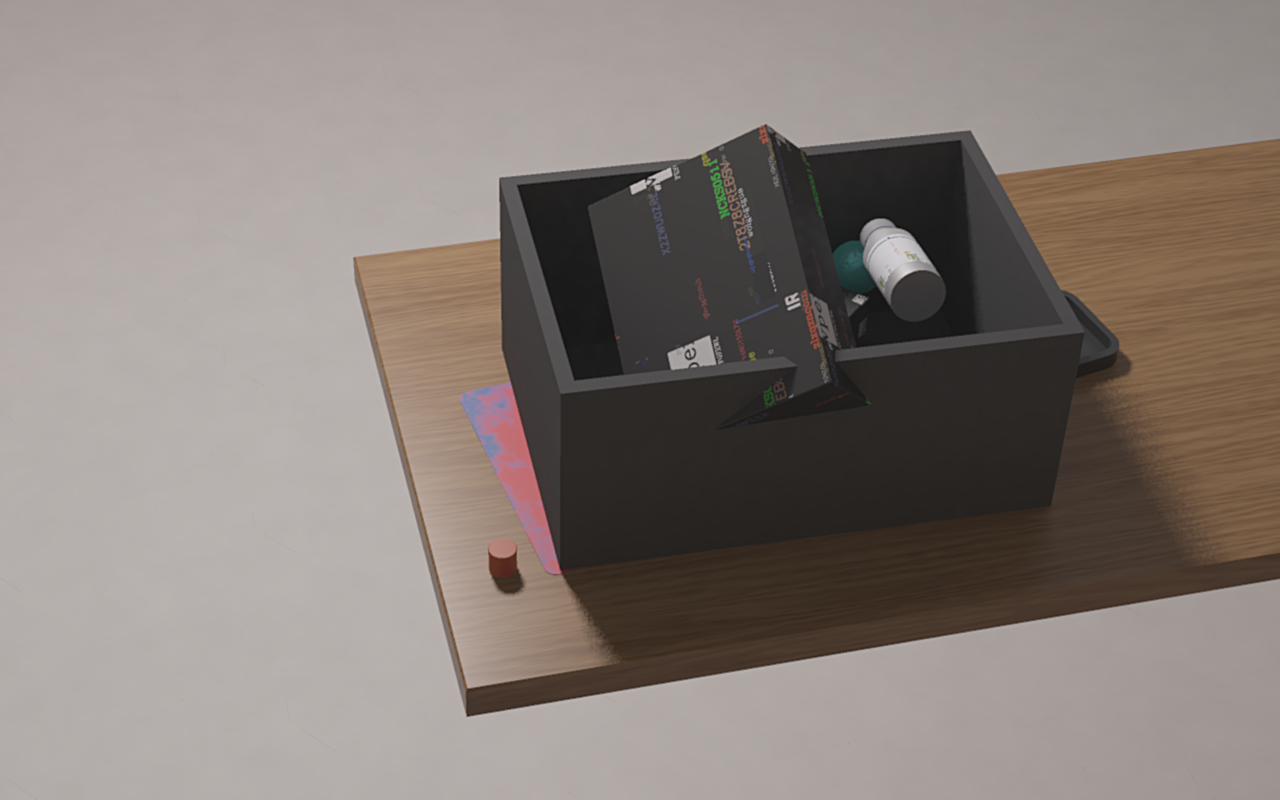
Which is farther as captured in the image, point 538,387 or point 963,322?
point 963,322

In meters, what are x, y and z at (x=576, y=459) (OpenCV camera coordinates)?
(-0.045, 0.042, 1.626)

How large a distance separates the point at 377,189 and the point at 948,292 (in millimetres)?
1508

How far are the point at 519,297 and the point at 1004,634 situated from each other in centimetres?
108.8

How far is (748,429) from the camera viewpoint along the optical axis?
1.64 m

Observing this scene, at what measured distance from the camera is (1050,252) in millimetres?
2006

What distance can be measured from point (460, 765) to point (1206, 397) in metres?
0.97

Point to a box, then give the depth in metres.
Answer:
(730, 274), 1.658 metres

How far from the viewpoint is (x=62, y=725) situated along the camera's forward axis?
8.193ft

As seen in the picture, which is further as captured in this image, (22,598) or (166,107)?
(166,107)

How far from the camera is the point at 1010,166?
10.985 ft

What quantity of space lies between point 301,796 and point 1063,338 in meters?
1.12

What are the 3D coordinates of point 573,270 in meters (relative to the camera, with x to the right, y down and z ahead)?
(-0.053, -0.103, 1.834)

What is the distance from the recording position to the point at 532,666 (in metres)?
1.62

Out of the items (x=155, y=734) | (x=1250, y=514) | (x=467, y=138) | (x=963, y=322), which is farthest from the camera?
(x=467, y=138)

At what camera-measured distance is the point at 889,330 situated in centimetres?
191.2

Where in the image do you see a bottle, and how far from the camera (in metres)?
(901,271), 1.730 metres

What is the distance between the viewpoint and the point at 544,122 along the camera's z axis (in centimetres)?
340.3

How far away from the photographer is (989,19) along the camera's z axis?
365.6 cm
